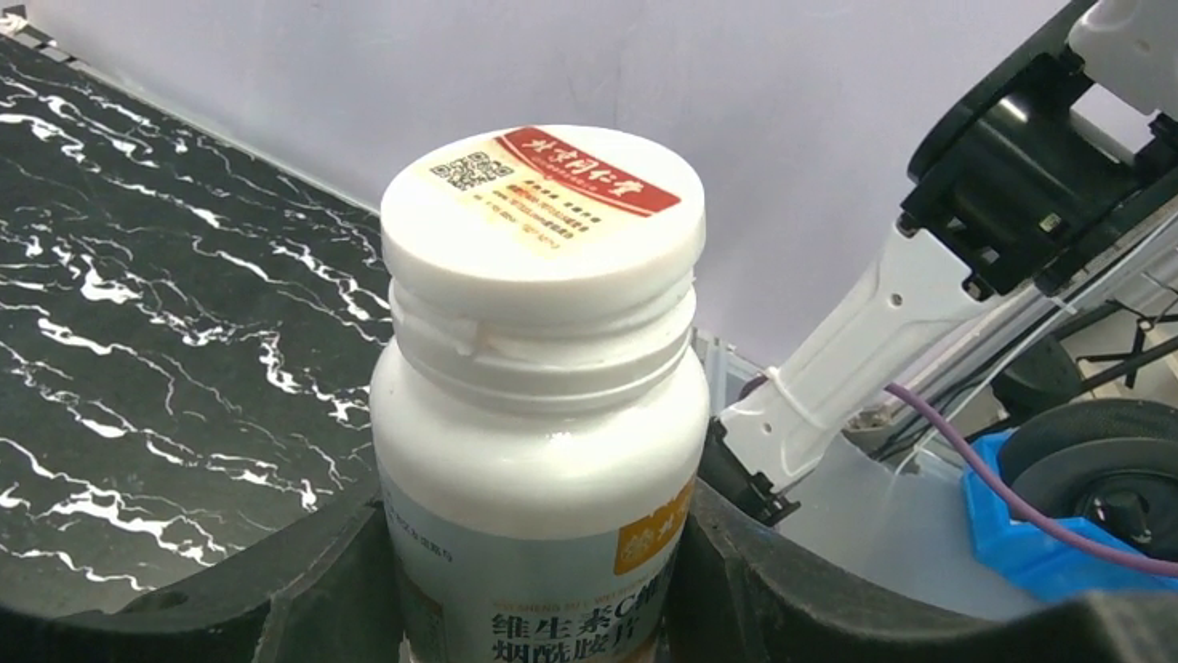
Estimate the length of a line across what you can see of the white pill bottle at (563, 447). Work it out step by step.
Physical span ≈ 4.4 cm
Opposite edges: (375, 447), (700, 447)
Span in pixels = 700 − 375 = 325 px
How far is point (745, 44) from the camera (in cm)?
58.9
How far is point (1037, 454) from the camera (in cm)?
71.9
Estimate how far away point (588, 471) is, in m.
0.08
